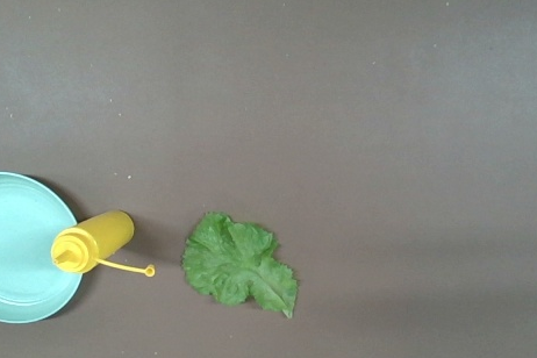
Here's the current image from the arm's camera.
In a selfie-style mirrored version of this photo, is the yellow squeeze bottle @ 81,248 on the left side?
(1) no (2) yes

(1) no

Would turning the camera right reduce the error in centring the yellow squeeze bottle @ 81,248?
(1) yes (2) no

(2) no

